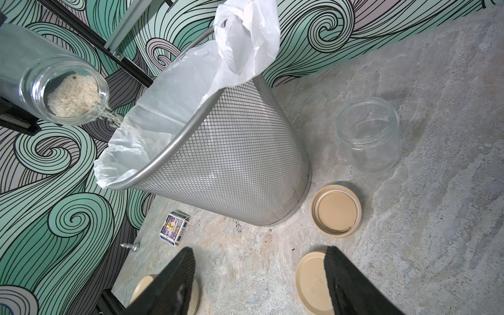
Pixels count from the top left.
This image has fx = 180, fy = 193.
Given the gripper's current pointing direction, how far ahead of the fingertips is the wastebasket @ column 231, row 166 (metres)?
0.122

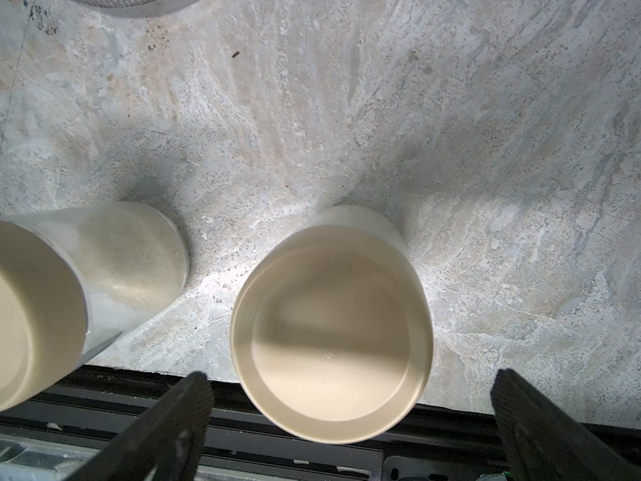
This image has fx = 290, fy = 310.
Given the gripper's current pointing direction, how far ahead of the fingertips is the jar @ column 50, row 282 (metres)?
0.038

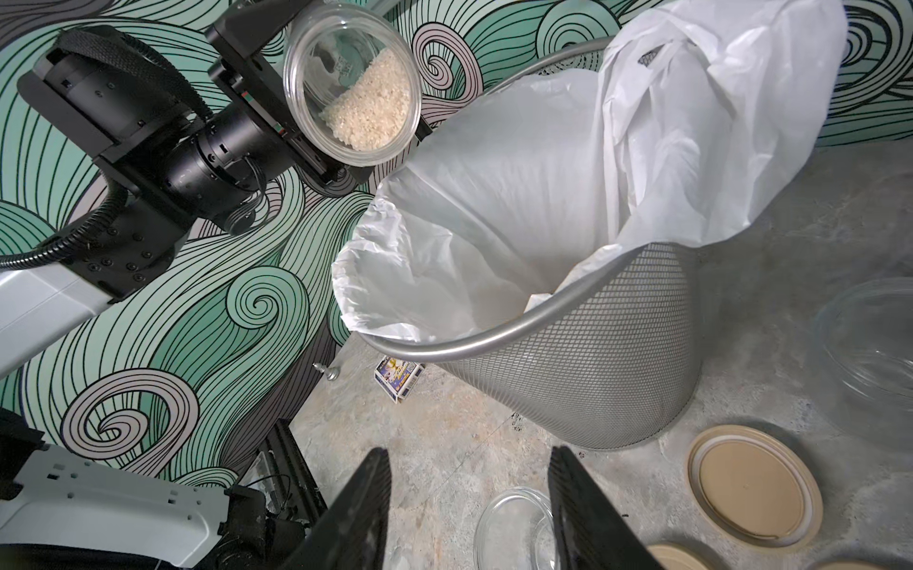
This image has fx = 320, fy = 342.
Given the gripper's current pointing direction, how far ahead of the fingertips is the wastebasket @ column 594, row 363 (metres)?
0.086

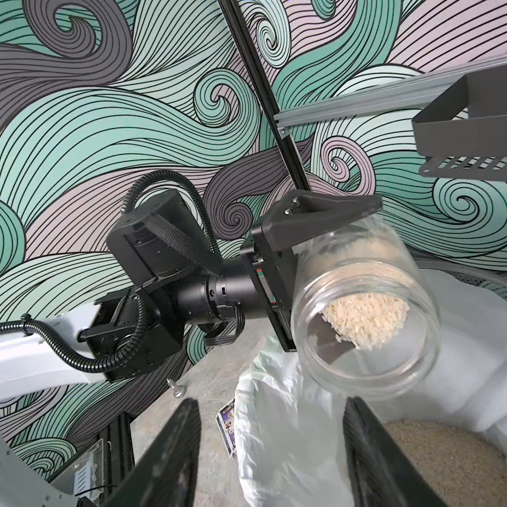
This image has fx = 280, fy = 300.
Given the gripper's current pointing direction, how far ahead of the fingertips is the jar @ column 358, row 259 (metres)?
0.086

